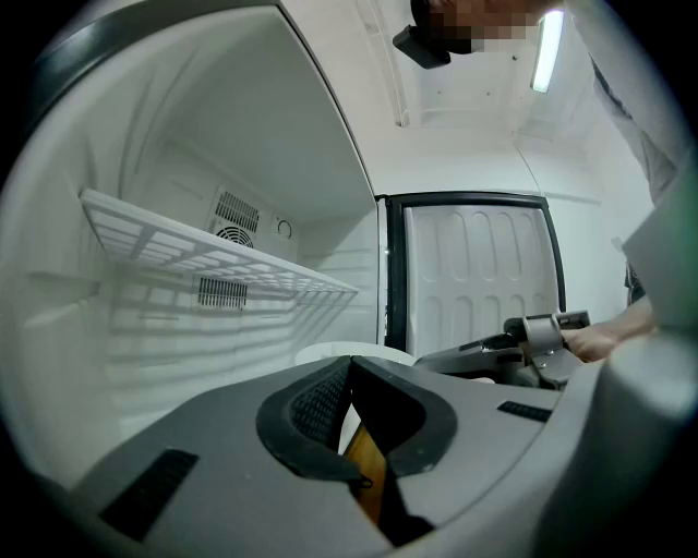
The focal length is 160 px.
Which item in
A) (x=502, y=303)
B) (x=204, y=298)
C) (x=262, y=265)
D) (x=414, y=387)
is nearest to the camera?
(x=414, y=387)

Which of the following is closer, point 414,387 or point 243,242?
point 414,387

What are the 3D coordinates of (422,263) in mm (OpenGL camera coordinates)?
(151, 33, -326)

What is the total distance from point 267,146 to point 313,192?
0.130m

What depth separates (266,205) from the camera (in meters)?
0.315

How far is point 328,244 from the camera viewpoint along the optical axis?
1.262 feet

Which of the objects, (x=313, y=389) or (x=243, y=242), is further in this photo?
(x=243, y=242)

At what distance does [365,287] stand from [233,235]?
0.886ft

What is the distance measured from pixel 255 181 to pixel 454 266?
0.423m

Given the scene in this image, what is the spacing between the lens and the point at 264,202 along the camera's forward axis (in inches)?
12.12

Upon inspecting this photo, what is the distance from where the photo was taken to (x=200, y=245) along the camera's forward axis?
0.296 feet

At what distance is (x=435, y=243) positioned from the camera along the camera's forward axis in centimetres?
32.4

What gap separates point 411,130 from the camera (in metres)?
0.694

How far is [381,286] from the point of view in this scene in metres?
0.339

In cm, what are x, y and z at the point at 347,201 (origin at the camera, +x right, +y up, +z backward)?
(-0.6, 17.3, -34.6)

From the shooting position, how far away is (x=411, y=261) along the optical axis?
0.330 meters

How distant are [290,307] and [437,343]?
33.6cm
